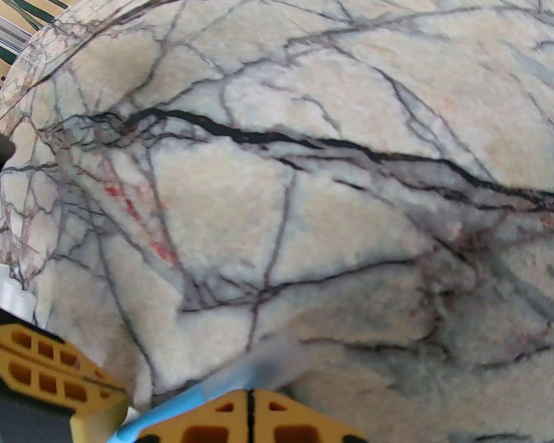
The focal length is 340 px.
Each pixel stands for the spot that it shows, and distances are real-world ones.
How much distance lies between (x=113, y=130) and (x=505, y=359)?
0.684ft

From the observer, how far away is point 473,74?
9.6 cm

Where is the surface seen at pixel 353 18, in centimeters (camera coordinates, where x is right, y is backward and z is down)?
(3.4, -12.1, -8.5)

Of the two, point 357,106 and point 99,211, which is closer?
point 357,106

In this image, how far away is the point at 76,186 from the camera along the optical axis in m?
0.17

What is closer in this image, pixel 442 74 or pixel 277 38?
pixel 442 74

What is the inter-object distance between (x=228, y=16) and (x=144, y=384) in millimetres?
184

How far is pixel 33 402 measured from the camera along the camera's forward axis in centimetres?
7.3

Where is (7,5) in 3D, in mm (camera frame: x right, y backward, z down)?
(-437, -312, -357)

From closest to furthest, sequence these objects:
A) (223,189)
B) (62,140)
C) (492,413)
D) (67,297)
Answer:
(492,413) < (223,189) < (67,297) < (62,140)

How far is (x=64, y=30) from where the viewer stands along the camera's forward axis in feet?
0.90

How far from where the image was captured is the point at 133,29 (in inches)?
7.62

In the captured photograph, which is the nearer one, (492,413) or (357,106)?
(492,413)

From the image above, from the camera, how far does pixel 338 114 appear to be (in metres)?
0.12

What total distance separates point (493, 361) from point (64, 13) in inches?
19.92

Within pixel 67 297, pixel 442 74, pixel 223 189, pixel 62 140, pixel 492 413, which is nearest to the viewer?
pixel 492 413

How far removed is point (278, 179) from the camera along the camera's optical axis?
0.12 metres

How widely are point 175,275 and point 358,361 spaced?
0.08 meters

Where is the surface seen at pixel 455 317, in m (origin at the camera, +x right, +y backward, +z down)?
(0.053, -0.085, 0.028)

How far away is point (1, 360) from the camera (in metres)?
0.08

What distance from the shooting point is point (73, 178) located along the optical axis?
0.585ft

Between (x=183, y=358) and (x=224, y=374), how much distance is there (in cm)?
1.9

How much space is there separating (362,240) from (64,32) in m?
0.38
